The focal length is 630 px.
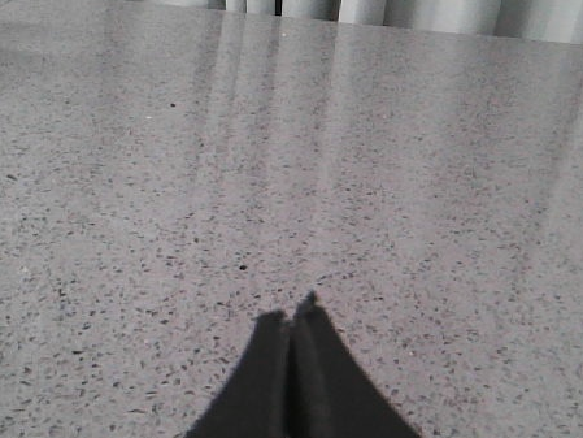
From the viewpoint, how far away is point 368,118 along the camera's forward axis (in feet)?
1.334

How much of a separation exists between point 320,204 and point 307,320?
7.91 inches

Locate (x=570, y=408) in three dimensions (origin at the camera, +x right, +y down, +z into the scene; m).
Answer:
(0.090, 0.061, 0.210)

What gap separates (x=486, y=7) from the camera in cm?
62.8

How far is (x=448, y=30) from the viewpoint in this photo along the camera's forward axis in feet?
2.105

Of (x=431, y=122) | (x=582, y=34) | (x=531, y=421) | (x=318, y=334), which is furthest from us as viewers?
(x=582, y=34)

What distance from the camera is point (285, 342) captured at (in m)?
0.099

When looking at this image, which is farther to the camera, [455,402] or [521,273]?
[521,273]

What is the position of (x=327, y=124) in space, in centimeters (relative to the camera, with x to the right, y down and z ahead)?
(2.3, -5.9, 39.4)

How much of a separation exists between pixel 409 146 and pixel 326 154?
5.5 cm

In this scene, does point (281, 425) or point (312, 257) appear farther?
point (312, 257)

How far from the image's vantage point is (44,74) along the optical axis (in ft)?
1.390

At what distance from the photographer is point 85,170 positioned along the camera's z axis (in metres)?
0.312

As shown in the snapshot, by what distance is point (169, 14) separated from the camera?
1.912 ft

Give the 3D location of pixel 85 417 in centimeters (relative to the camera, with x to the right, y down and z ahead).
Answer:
(-6.0, 5.8, 19.0)

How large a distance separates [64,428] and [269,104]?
269 mm

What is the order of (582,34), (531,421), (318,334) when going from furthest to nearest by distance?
(582,34) > (531,421) > (318,334)

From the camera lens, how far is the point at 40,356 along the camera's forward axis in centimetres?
20.8

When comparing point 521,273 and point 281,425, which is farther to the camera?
point 521,273

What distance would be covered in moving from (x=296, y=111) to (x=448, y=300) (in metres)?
0.196

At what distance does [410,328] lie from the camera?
236 millimetres

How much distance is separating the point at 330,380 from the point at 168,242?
0.619ft

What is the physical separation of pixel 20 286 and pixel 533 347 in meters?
0.187
